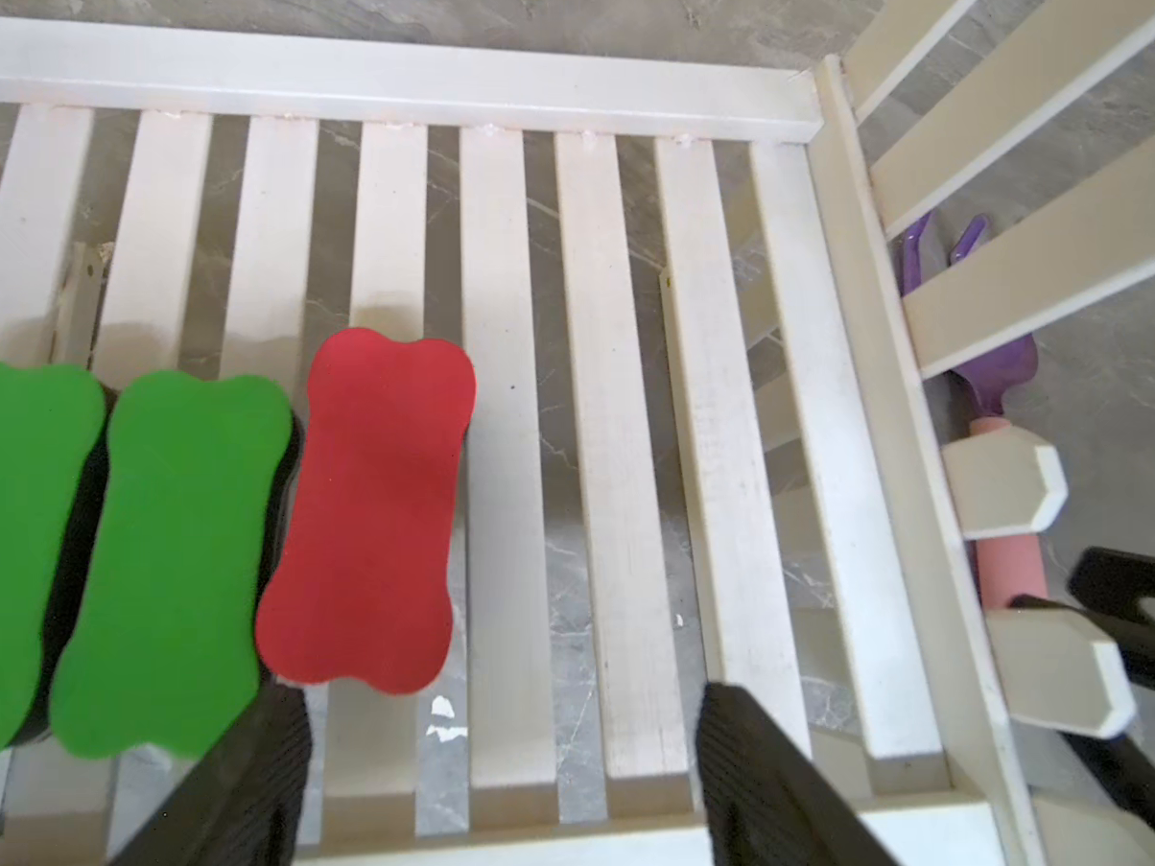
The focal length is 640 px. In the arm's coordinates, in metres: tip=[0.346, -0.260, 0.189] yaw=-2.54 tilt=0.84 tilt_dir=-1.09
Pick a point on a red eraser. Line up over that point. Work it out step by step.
Red eraser: at (357, 596)
Going straight down, the gripper lands at: (462, 687)
Gap right in the image ≈ -0.023 m
Gap up in the image ≈ 0.017 m
Image right, in the arm's axes = (cos(yaw), sin(yaw)) = (cos(-2.54), sin(-2.54)) = (-0.824, -0.566)
Image up, in the arm's axes = (-sin(yaw), cos(yaw)) = (0.566, -0.824)
Move = gap right × image right + gap up × image up = -0.023 × (-0.824, -0.566) + 0.017 × (0.566, -0.824) = (0.029, -0.001) m
Goal = tip + move = (0.346, -0.260) + (0.029, -0.001) = (0.375, -0.261) m
Distance to move = √(0.029² + (-0.001)²) = 0.029 m
Already lined up (within 0.02 m)? 0.029 ≥ 0.02, so no
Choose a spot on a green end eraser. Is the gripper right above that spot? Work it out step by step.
Green end eraser: at (158, 665)
Going straight down, the gripper lands at: (462, 687)
Gap right in the image ≈ -0.059 m
Gap up in the image ≈ 0.006 m
Image right, in the arm's axes = (cos(yaw), sin(yaw)) = (cos(-2.54), sin(-2.54)) = (-0.824, -0.566)
Image up, in the arm's axes = (-sin(yaw), cos(yaw)) = (0.566, -0.824)
Move = gap right × image right + gap up × image up = -0.059 × (-0.824, -0.566) + 0.006 × (0.566, -0.824) = (0.052, 0.028) m
Goal = tip + move = (0.346, -0.260) + (0.052, 0.028) = (0.398, -0.232) m
Distance to move = √(0.052² + 0.028²) = 0.059 m
Lined up (within 0.02 m)? 0.059 ≥ 0.02, so no
